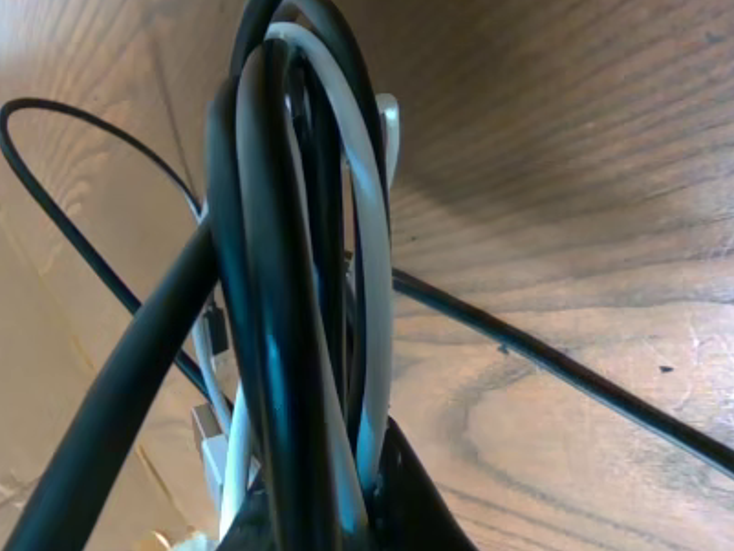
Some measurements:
(1) How far from the camera would you say the spot at pixel 575,407 is?
Solution: ~7.8 inches
(2) Say the depth of the spot at pixel 674,416.
Solution: ~6.8 inches
(3) What's the depth of the spot at pixel 656,22 in this frame?
Solution: ~4.9 inches
